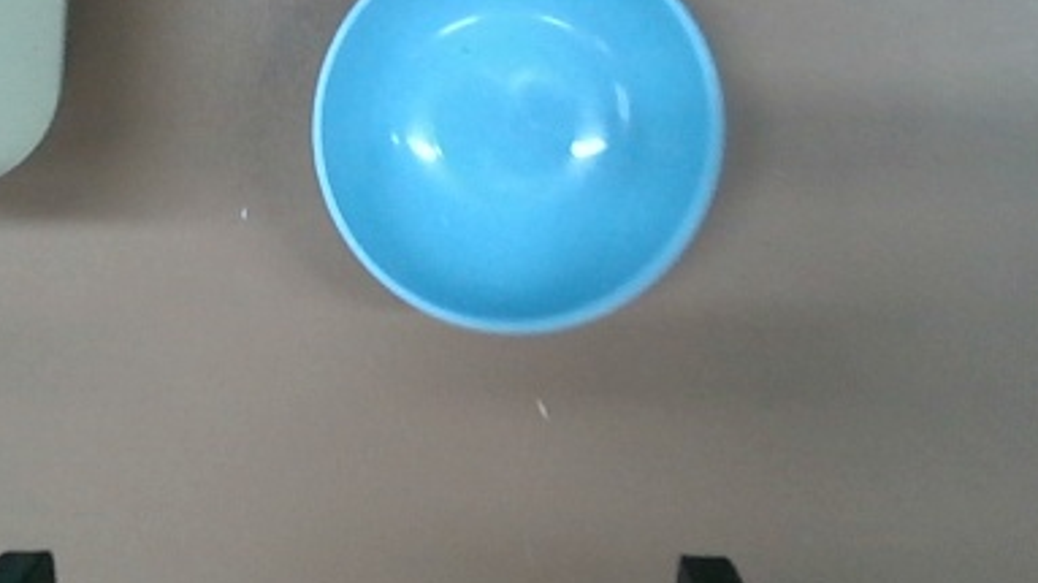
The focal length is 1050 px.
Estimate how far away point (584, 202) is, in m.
0.386
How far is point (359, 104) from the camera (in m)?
0.369
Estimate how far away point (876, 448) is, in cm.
42.3
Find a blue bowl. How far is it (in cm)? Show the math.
Position in the image: (516, 98)
Endpoints: (315, 128), (722, 128)
Size in the image = 722 - 315 = 407 px
True size: about 13.6 cm
Depth = focal length * true size / size in the image = 1050 * 13.6 / 407 = 35.1 cm
